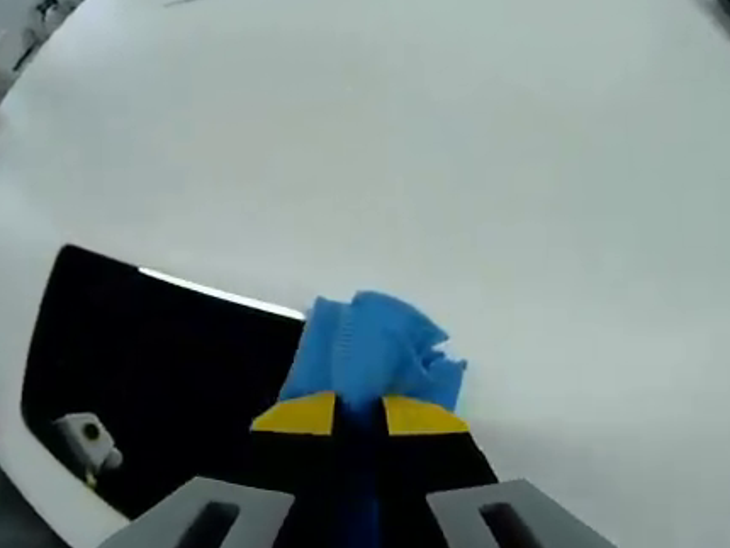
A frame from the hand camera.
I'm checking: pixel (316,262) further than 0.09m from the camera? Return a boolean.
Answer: true
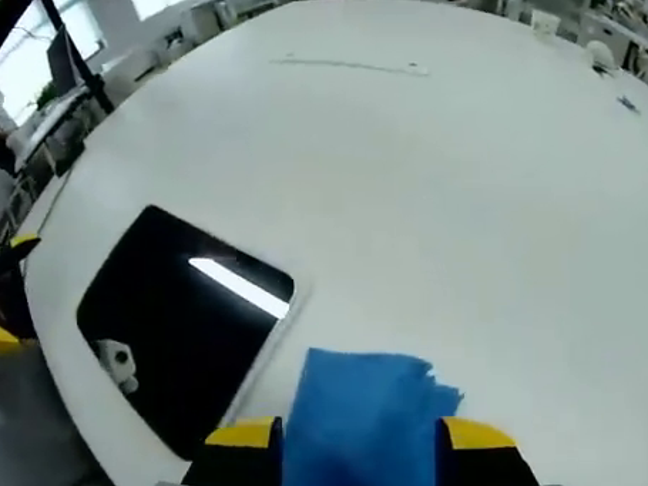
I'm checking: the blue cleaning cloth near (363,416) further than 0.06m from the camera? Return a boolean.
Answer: true
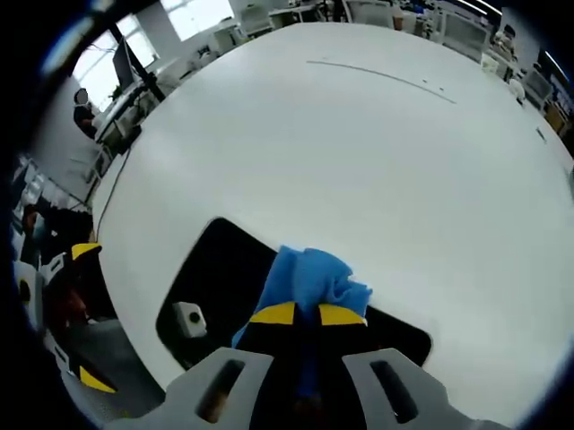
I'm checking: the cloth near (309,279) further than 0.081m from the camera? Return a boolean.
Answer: true
